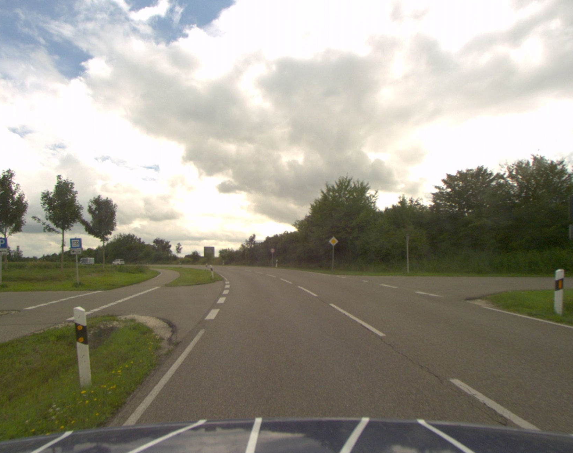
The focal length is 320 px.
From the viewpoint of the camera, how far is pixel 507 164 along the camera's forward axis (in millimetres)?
25127

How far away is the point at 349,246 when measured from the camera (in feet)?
110

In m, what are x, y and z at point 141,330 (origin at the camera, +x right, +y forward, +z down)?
(-3.53, 7.14, 2.51)

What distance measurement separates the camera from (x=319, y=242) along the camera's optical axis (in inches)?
1378

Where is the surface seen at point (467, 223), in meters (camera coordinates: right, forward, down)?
(14.23, 26.79, -0.07)

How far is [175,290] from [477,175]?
83.1 feet

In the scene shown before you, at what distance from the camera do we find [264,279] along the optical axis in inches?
870

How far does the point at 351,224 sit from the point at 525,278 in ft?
48.9

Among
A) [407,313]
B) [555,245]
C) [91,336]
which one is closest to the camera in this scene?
[91,336]

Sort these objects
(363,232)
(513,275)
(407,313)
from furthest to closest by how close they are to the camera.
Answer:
(363,232) → (513,275) → (407,313)

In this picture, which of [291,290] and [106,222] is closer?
[291,290]

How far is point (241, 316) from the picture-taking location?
8742 millimetres

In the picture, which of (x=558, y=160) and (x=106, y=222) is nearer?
(x=558, y=160)

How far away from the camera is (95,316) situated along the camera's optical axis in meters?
9.30

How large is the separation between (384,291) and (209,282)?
42.2ft

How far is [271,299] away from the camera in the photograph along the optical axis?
482 inches

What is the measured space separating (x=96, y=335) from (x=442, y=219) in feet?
87.0

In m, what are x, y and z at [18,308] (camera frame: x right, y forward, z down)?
(-10.17, 10.85, 3.09)

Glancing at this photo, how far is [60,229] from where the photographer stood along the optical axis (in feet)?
66.9

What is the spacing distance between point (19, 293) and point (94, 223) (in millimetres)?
12657

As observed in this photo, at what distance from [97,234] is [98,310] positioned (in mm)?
19980

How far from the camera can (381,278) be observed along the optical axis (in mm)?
19349

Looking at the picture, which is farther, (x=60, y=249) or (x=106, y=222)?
(x=106, y=222)
